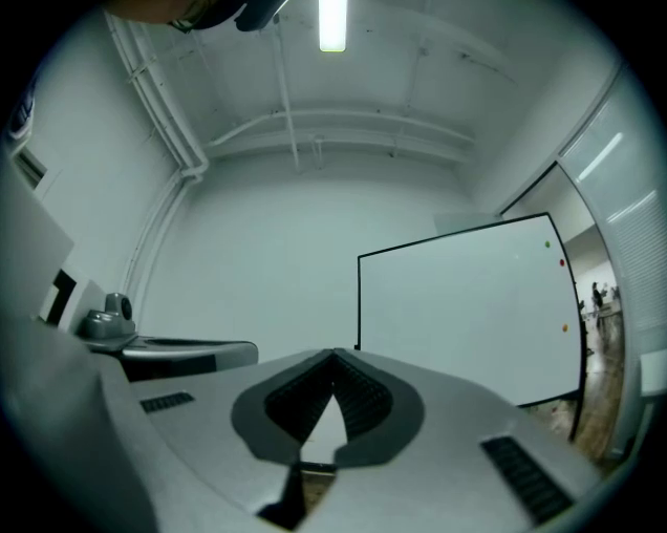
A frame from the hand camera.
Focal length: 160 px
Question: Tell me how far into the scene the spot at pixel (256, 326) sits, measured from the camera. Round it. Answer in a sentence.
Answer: The spot at pixel (256, 326) has a depth from the camera of 1.2 m.

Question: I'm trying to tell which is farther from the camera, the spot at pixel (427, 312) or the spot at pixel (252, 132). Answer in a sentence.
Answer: Of the spot at pixel (427, 312) and the spot at pixel (252, 132), the one farther from the camera is the spot at pixel (252, 132).

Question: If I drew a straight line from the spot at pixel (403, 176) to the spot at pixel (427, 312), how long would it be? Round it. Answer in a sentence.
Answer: The spot at pixel (403, 176) and the spot at pixel (427, 312) sit about 1.9 m from each other.

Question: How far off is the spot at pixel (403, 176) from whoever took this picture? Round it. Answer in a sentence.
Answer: The spot at pixel (403, 176) lies at roughly 1.8 m from the camera.

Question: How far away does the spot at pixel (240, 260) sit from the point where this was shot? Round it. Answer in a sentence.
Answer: In this image, the depth of the spot at pixel (240, 260) is roughly 1.4 m.

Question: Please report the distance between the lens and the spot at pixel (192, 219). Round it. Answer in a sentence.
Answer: From where the picture was taken, the spot at pixel (192, 219) is about 1.6 m away.

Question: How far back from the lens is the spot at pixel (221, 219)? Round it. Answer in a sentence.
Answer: From the lens, the spot at pixel (221, 219) is about 1.6 m away.

